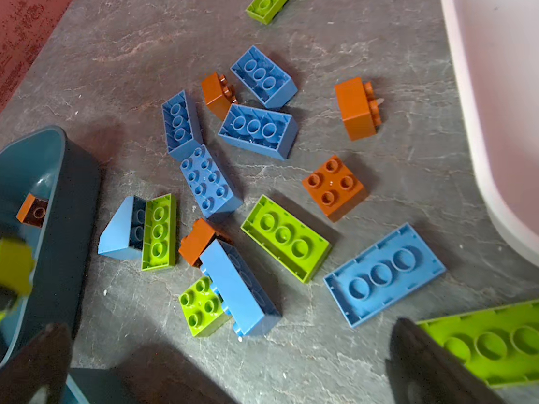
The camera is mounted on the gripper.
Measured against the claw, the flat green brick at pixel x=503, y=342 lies right.
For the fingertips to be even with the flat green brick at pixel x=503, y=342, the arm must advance 0.043 metres.
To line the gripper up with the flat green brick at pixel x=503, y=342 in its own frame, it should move 0.142 metres right and 0.065 metres down.
